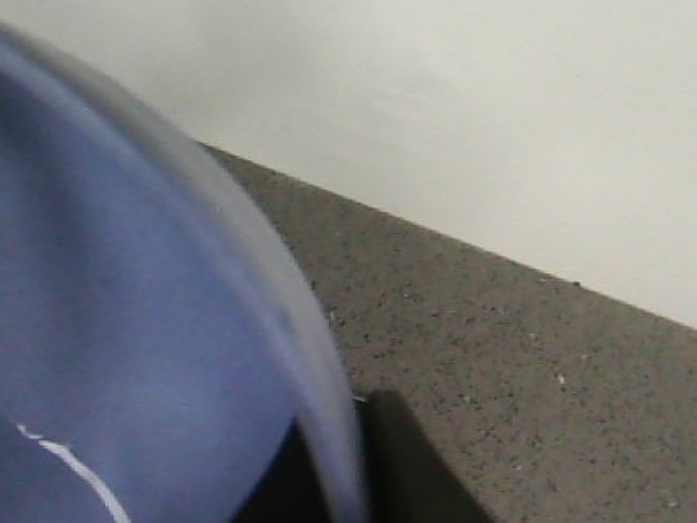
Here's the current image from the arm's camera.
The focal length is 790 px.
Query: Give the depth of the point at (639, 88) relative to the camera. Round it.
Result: 13 in.
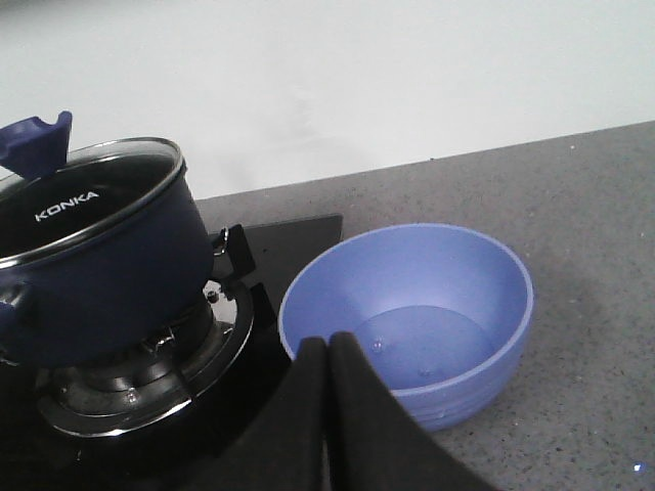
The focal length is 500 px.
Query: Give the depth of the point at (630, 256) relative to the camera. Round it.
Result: 15 in.
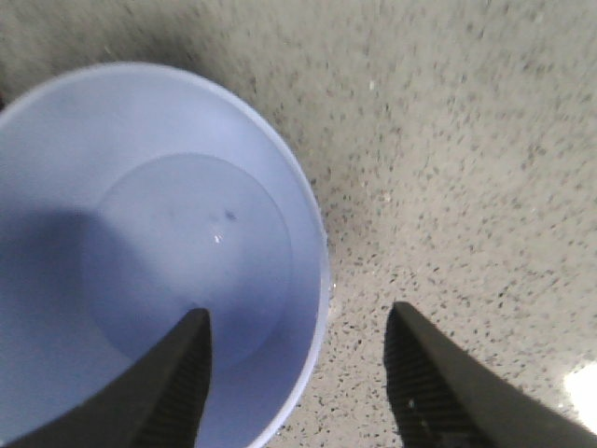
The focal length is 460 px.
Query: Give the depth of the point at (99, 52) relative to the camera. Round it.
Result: 10 in.
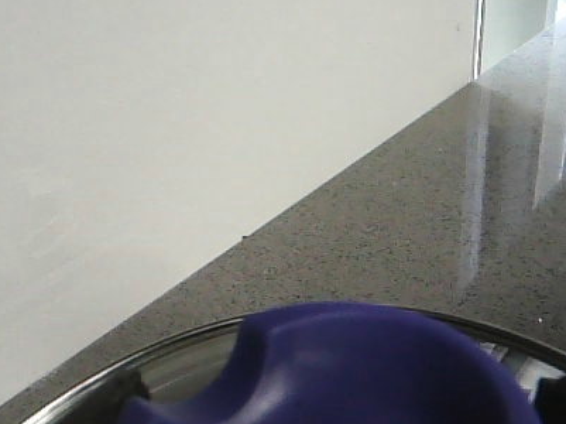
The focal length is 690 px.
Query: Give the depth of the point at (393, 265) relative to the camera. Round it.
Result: 18 in.
